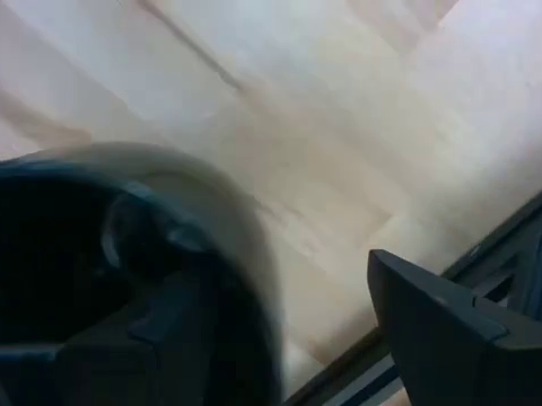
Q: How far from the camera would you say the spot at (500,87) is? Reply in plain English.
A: Relative to the camera, the spot at (500,87) sits at a depth of 13.6 centimetres.
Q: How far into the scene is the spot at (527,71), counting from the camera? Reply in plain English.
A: The distance between the camera and the spot at (527,71) comes out to 13.4 centimetres.
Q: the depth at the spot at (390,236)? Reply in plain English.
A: Looking through the camera, the spot at (390,236) is about 15.9 centimetres away.
